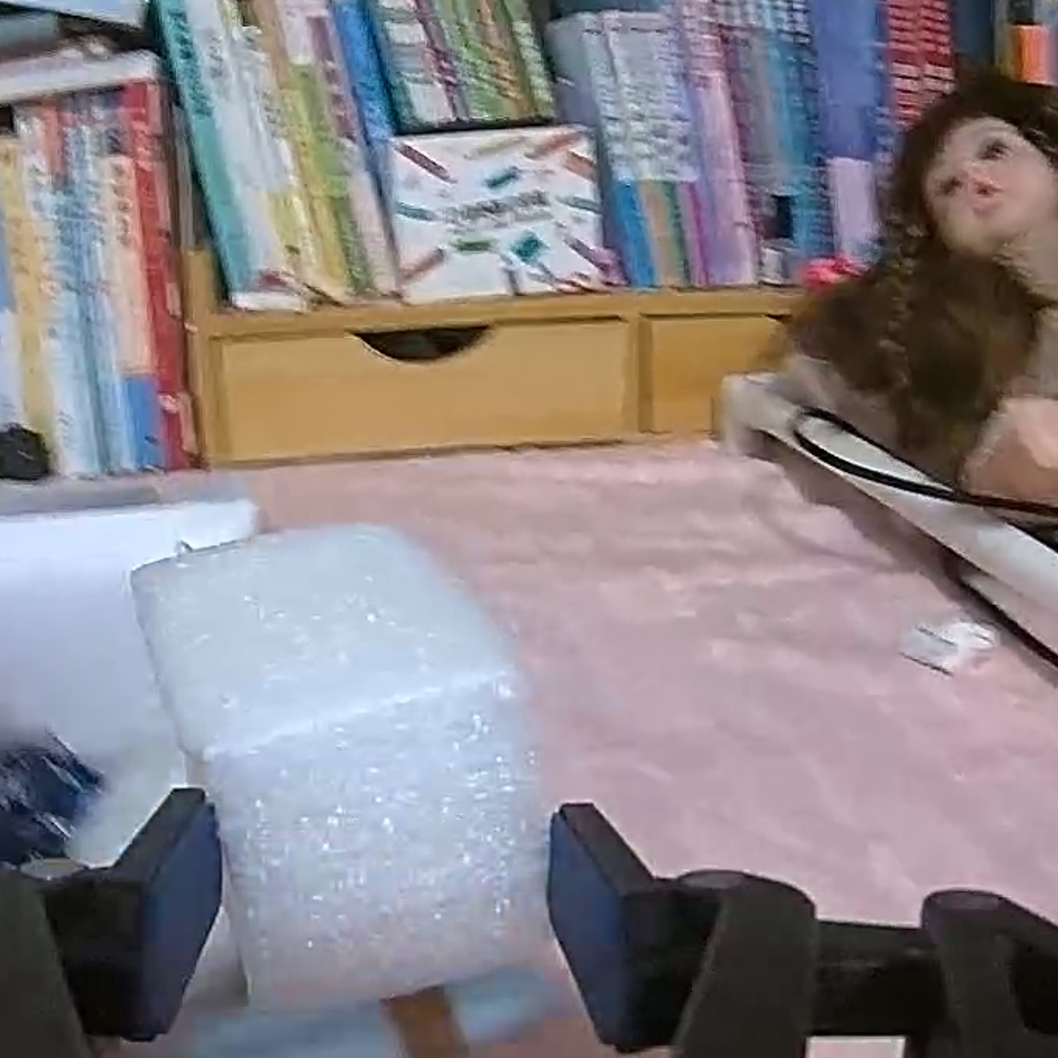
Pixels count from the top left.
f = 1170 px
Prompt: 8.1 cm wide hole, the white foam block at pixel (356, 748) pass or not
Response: Yes

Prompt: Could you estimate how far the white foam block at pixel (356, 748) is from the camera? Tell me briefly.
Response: The camera is 12.9 cm from the white foam block at pixel (356, 748).

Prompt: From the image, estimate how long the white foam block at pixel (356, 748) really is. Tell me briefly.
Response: I'd say 6.3 cm.

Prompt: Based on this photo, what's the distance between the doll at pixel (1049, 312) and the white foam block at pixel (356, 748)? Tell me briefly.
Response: The distance is about 41.0 cm.

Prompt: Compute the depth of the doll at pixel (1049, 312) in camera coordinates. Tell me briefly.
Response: It's roughly 41.1 cm from the lens.

